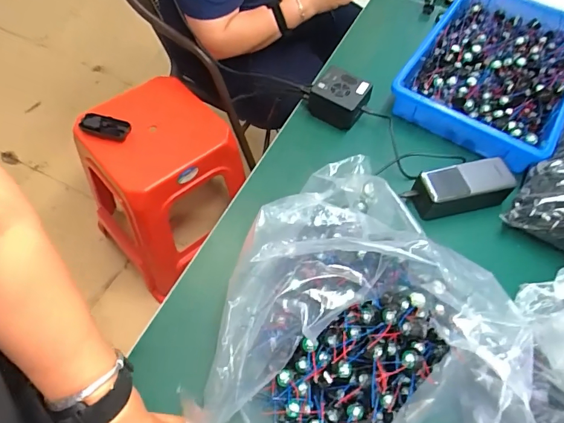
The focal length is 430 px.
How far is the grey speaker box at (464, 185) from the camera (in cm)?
58.7
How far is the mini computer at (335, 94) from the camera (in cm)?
67.3
